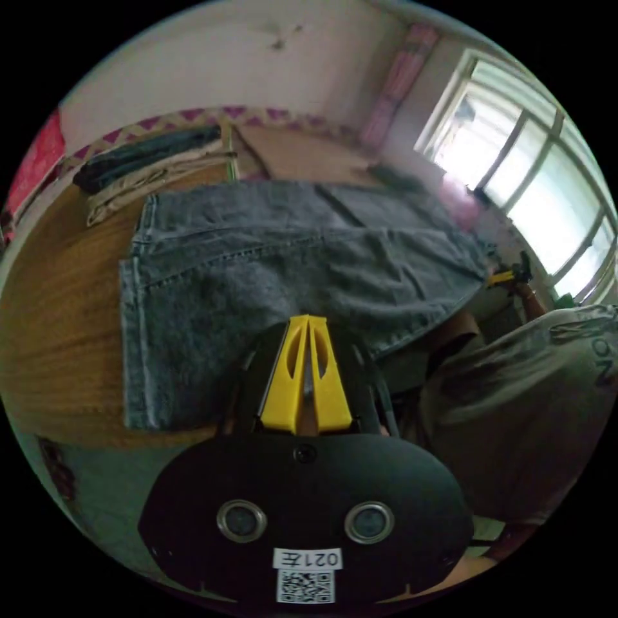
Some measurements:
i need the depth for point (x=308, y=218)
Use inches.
17.1
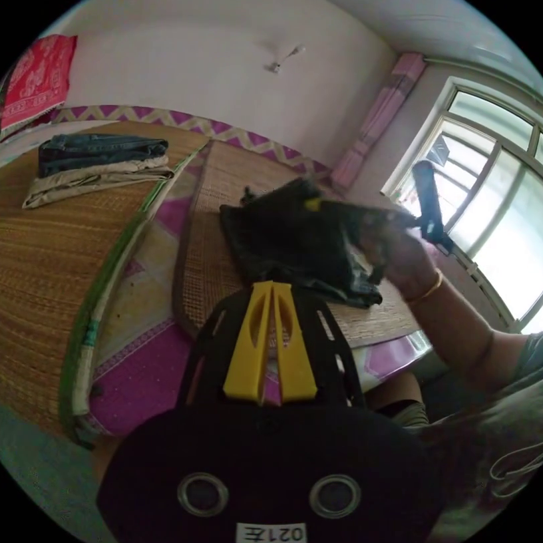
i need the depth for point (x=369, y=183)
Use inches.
91.1
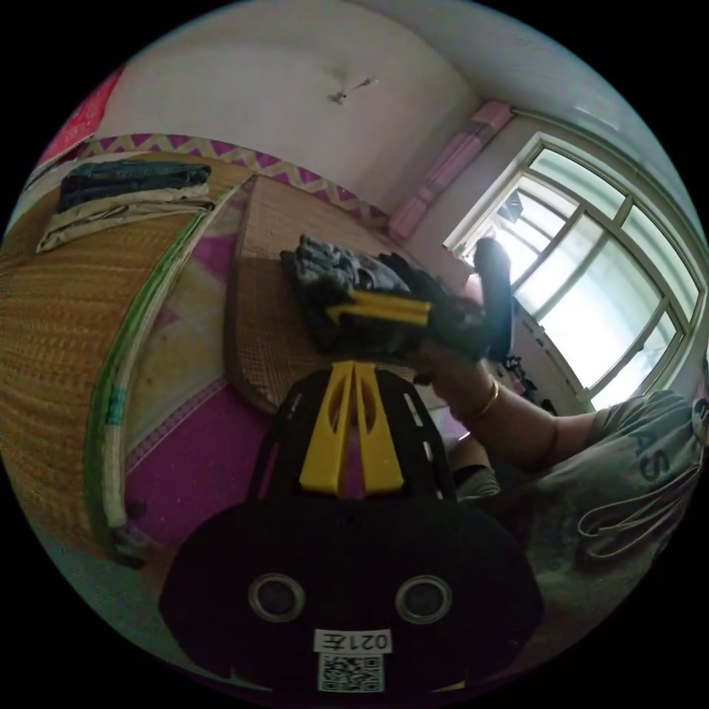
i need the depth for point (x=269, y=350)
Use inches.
12.2
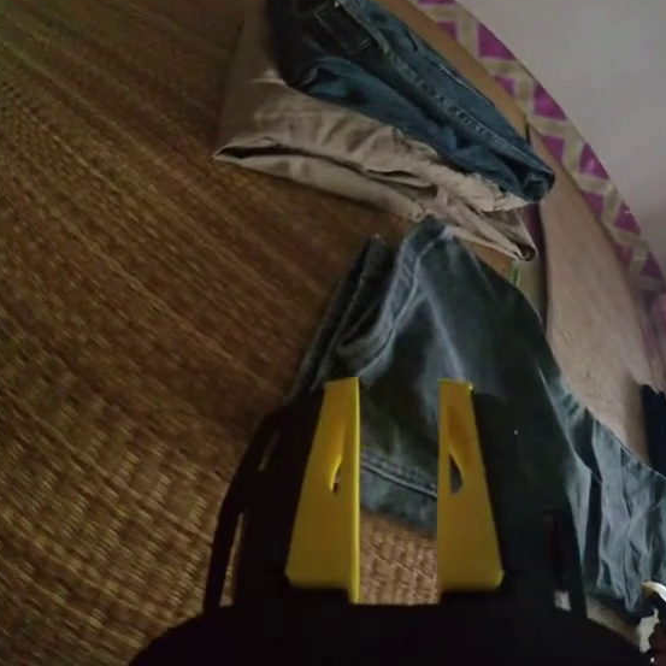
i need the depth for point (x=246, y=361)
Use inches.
9.5
